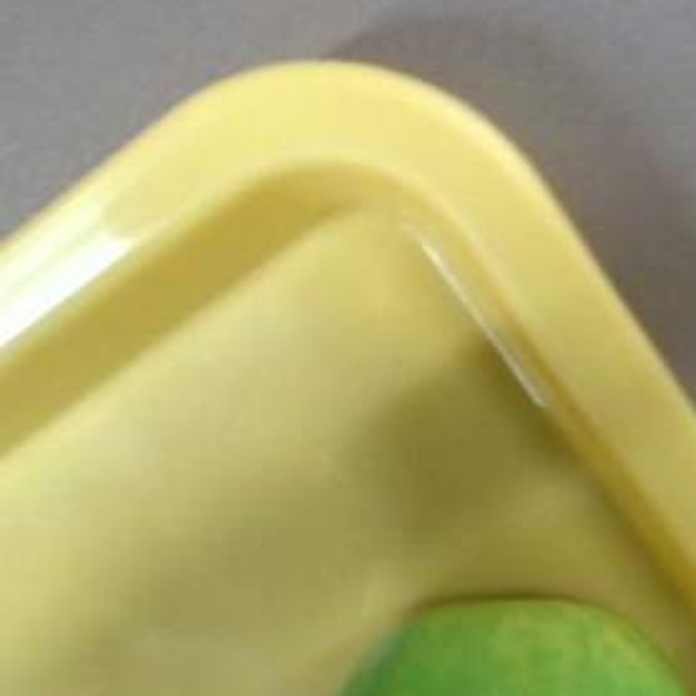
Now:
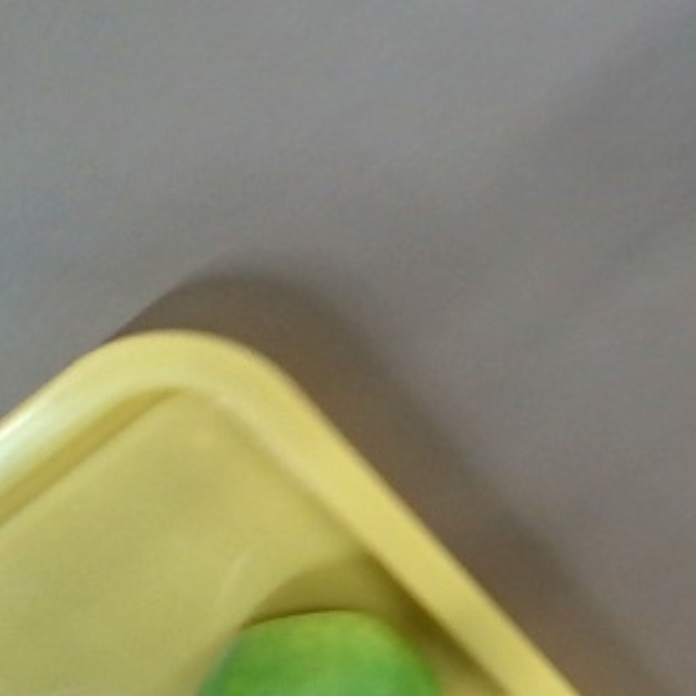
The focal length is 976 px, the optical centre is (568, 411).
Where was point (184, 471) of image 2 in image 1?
[347, 345]
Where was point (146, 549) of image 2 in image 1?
[280, 468]
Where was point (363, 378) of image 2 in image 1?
[644, 217]
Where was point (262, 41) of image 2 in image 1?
out of view
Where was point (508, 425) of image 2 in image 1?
out of view
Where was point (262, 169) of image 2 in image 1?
out of view
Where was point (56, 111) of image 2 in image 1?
out of view
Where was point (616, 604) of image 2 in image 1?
out of view
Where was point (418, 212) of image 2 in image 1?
out of view
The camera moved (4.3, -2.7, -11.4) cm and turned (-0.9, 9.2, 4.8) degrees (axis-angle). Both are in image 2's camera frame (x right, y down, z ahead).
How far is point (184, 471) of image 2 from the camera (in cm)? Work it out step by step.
In image 1: (347, 345)
Lens distortion: small
With the camera's turn undone = (347, 345) rotated by (0.9, -9.2, -4.8) degrees = (169, 352)
Shift in y = 352 - 471 = -119 px
Pixels from centre = 352 - 411 = -59 px
Depth = (focal length * move down - pixels from centre * move ahead) / shift = (976 * (-2.7) - (-59) * (-11.4)) / (-119) = (-2635.2 - 672.6) / (-119) = -3307.8 / (-119) = 27.8 cm
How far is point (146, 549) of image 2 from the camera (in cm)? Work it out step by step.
In image 1: (280, 468)
Lens distortion: small
With the camera's turn undone = (280, 468) rotated by (0.9, -9.2, -4.8) degrees = (106, 488)
Shift in y = 488 - 549 = -61 px
Pixels from centre = 488 - 411 = 77 px
Depth = (focal length * move down - pixels from centre * move ahead) / shift = (976 * (-2.7) - 77 * (-11.4)) / (-61) = (-2635.2 - (-877.8)) / (-61) = -1757.4 / (-61) = 28.8 cm
